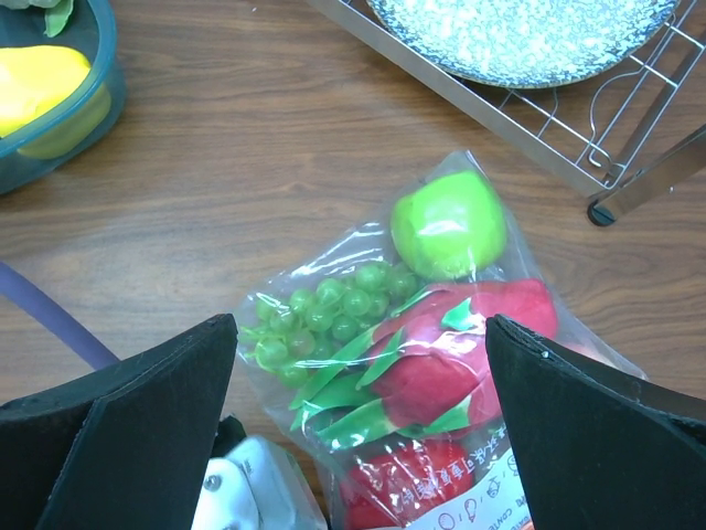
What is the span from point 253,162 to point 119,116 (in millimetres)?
130

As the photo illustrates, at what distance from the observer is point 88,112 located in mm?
325

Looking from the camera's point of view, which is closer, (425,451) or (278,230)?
(425,451)

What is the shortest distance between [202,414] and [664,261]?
370 millimetres

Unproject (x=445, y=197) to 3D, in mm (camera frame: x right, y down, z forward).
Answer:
(54, -49, 282)

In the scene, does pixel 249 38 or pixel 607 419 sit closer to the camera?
pixel 607 419

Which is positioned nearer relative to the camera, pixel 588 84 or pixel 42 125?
pixel 42 125

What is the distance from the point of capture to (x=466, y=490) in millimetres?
243

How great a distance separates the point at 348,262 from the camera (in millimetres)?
347

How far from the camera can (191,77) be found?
0.386m

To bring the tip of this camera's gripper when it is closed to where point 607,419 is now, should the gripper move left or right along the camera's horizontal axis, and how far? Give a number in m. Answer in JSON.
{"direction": "right", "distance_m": 0.045}

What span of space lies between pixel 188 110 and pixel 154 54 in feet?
0.224

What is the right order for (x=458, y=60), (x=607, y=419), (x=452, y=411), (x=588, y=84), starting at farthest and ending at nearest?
1. (x=588, y=84)
2. (x=458, y=60)
3. (x=452, y=411)
4. (x=607, y=419)

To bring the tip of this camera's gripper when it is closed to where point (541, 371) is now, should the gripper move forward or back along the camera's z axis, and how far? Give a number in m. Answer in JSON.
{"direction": "back", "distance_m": 0.046}

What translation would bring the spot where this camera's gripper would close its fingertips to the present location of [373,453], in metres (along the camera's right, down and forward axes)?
(0.008, 0.090, 0.109)

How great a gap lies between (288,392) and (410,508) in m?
0.112

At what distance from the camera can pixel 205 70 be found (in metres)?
0.387

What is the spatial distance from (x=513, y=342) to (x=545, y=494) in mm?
38

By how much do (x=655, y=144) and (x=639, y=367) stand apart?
0.189m

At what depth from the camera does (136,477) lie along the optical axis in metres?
0.086

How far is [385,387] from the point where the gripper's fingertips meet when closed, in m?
0.121

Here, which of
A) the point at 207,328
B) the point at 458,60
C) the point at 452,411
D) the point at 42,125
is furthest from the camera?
the point at 458,60

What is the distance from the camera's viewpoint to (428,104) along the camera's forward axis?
37.7 centimetres

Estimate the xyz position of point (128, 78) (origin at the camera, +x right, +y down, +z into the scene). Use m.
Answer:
(-0.210, -0.174, 0.386)

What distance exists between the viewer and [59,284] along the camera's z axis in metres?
0.347

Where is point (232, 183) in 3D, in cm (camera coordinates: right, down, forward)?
(-10.9, -7.4, 36.4)

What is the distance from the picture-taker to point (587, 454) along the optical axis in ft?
0.270
